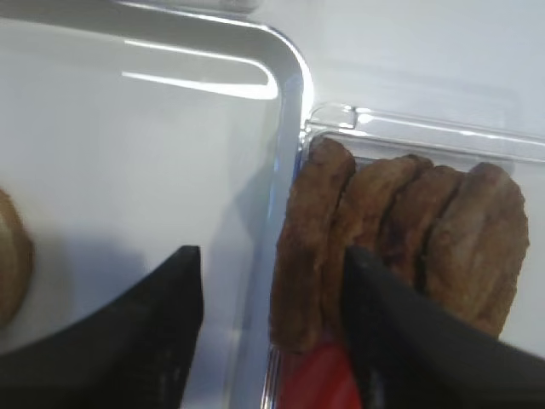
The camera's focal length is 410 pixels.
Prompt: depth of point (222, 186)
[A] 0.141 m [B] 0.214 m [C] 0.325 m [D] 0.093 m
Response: B

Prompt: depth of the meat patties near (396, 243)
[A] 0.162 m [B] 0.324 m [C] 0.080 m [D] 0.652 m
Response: A

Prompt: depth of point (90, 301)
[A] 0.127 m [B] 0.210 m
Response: B

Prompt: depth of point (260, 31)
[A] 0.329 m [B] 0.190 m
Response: B

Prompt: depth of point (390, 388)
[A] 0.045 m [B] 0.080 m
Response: B

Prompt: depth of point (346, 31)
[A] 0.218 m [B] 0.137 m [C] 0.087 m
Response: A

